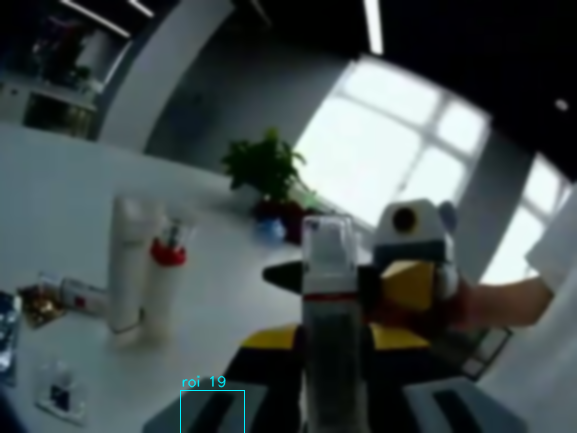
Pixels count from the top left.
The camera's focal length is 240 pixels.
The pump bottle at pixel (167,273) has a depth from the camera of 22cm.
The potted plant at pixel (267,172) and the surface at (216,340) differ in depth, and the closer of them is the surface at (216,340).
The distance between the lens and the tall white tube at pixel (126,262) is 18cm.
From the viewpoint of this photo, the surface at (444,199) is 188cm away.
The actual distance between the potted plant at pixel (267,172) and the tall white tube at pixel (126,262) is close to 79cm.
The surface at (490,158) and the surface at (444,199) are 66cm apart.
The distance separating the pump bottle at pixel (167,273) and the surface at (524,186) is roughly 273cm.
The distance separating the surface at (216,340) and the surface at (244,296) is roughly 16cm.
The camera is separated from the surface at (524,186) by 147cm.
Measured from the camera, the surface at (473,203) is 171cm away.
